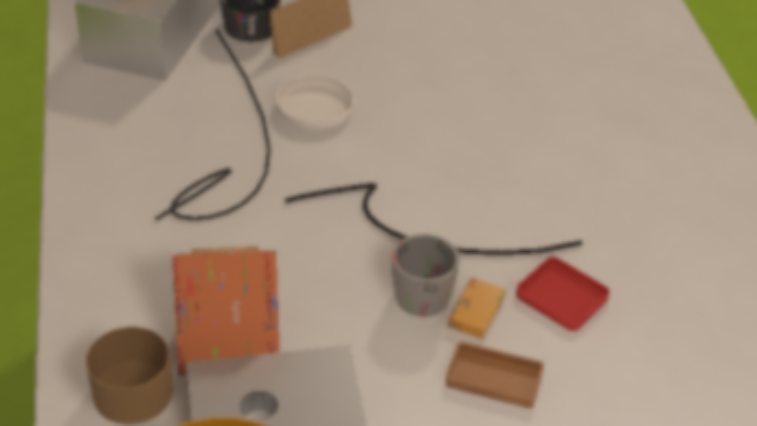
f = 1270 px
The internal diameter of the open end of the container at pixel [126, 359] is 62 millimetres.
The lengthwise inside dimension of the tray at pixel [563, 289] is 64 millimetres.
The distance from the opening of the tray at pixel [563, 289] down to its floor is 8 millimetres.
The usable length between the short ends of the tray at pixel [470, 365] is 70 millimetres.
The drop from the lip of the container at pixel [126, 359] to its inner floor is 40 millimetres.
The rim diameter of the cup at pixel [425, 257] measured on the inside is 51 millimetres.
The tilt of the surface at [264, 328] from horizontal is 59 degrees.
